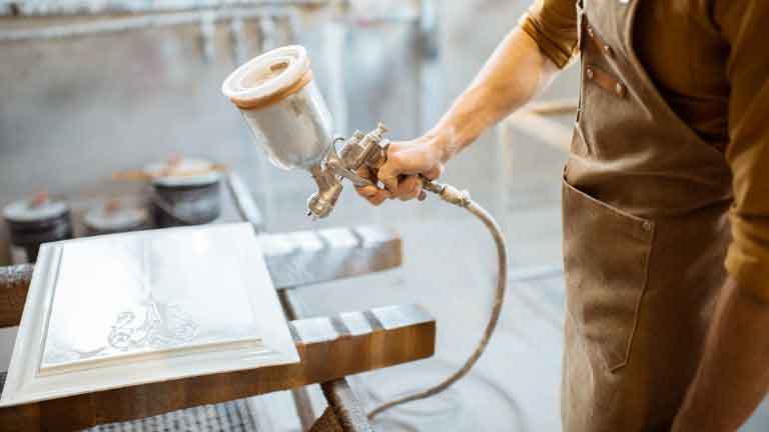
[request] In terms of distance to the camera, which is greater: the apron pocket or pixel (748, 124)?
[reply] The apron pocket.
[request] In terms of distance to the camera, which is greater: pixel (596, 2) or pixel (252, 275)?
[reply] Pixel (252, 275).
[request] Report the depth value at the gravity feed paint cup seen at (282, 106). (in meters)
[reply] About 1.22 meters.
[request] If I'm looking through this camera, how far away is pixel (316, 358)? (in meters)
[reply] About 1.31 meters.
